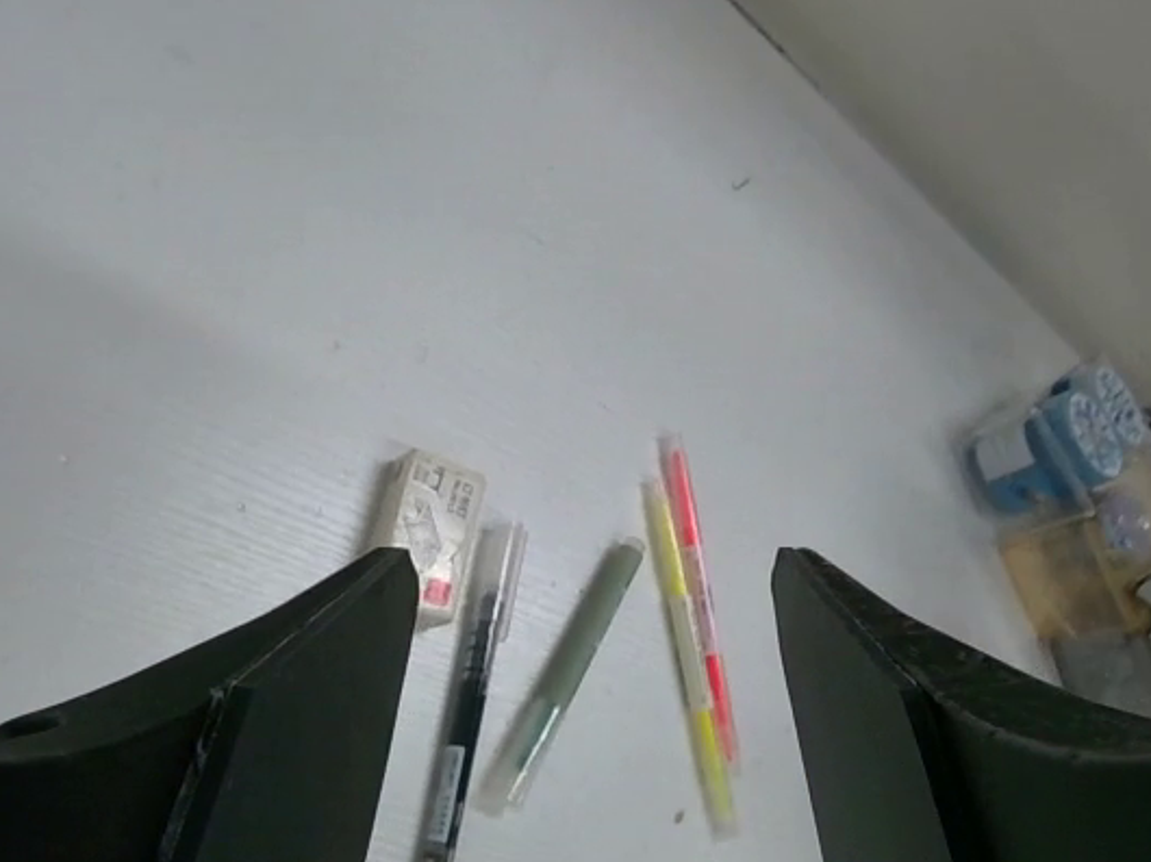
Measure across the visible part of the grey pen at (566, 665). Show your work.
Physical span: about 11.6 cm
Edges: (494, 810), (630, 538)
Span in the image = sqrt((630 - 494)^2 + (810 - 538)^2) = 304 px
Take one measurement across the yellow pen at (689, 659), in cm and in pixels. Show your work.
Physical span: about 15.3 cm
Edges: (651, 480), (727, 837)
Span in the image = sqrt((727 - 651)^2 + (837 - 480)^2) = 365 px
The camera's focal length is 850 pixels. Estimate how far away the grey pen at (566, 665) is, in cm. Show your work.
Distance from the camera = focal length * physical span / span in the image = 850 * 11.6 / 304 = 32.4 cm
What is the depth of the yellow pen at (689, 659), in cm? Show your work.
Distance from the camera = focal length * physical span / span in the image = 850 * 15.3 / 365 = 35.6 cm
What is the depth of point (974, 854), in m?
0.065
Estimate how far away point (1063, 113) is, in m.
0.595
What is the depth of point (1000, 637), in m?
0.540
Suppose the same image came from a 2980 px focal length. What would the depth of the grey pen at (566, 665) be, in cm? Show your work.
Distance from the camera = focal length * physical span / span in the image = 2980 * 11.6 / 304 = 113.7 cm
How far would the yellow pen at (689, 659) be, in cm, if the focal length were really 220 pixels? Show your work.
Distance from the camera = focal length * physical span / span in the image = 220 * 15.3 / 365 = 9.2 cm
